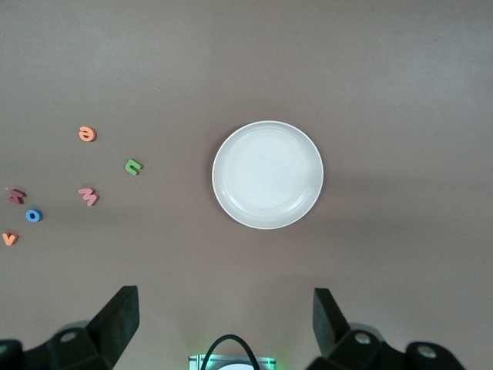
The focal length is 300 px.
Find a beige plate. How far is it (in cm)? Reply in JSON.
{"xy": [266, 174], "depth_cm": 54.9}
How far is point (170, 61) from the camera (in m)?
0.498
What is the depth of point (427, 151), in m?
0.544
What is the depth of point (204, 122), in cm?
52.7
